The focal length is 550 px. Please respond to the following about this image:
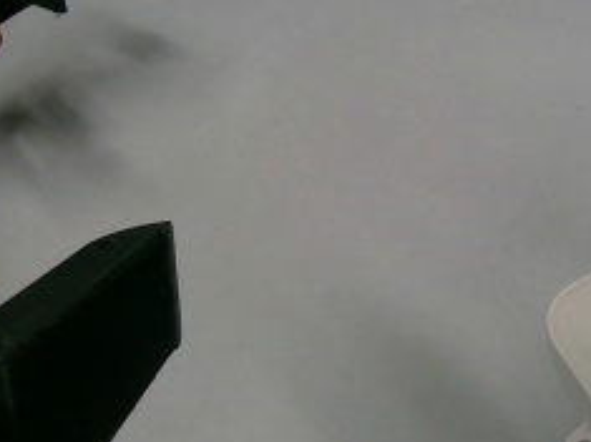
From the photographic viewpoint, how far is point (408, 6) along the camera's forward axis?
28.3cm

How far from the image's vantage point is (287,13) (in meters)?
0.33

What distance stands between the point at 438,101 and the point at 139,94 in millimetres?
201

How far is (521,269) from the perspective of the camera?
167 mm

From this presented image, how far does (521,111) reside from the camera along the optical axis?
205mm

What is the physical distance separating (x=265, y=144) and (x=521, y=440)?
174 mm

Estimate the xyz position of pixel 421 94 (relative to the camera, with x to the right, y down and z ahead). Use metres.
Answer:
(0.056, -0.057, 0.237)

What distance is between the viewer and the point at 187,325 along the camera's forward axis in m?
0.22

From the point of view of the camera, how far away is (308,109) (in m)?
0.27

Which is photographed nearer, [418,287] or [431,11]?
[418,287]

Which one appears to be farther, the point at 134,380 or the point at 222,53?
the point at 222,53

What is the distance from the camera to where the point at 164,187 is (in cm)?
28.1

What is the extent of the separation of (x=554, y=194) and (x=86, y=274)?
0.15 meters

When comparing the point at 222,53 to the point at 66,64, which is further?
the point at 66,64

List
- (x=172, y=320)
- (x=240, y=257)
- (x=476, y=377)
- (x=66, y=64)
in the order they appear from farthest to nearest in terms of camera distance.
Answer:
(x=66, y=64), (x=240, y=257), (x=476, y=377), (x=172, y=320)

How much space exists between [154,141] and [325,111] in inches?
4.07

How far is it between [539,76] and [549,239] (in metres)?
0.08

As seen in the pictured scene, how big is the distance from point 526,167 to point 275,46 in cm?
17.9

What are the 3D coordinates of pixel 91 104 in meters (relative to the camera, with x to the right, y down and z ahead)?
(-0.128, -0.076, 0.372)

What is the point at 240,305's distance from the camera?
21.4 cm

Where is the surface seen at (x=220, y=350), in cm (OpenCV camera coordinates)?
(-2.6, 4.7, 20.6)

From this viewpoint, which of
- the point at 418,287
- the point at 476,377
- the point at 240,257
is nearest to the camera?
the point at 476,377

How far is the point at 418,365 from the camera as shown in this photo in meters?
0.17
